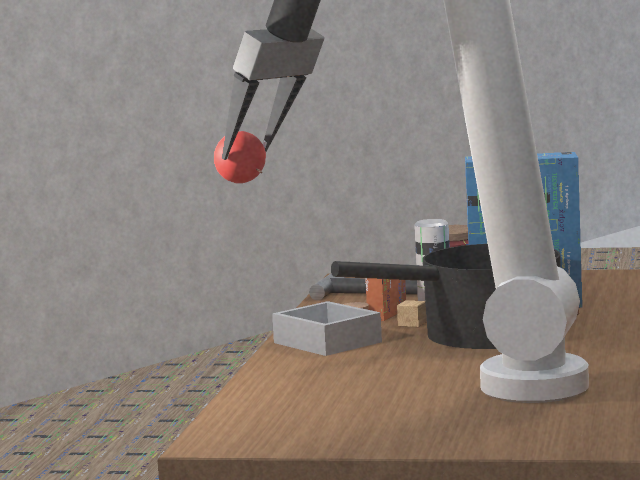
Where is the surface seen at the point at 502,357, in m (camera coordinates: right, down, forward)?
(0.236, 0.152, 2.418)

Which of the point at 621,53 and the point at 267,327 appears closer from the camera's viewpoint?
the point at 267,327

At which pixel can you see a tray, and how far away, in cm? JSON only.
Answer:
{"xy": [328, 336], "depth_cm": 265.7}

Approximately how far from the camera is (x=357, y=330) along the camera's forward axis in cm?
269.0

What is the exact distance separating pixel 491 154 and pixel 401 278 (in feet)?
1.153

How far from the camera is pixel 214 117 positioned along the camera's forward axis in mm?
5978

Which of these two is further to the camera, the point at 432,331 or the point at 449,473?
the point at 432,331

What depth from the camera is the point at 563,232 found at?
2855 mm

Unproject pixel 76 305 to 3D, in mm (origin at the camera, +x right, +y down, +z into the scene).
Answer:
(-733, 197, 5630)

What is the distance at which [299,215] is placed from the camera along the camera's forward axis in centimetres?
630.2

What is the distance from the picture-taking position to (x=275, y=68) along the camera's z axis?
2.391 m

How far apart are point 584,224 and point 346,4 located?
1.663 meters

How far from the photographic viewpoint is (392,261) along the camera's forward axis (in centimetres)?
667.2

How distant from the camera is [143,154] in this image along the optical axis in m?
5.773

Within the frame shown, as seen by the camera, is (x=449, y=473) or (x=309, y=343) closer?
(x=449, y=473)

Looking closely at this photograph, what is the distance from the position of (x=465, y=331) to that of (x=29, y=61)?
3.032m

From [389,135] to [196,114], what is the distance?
933 mm

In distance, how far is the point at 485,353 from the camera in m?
2.623
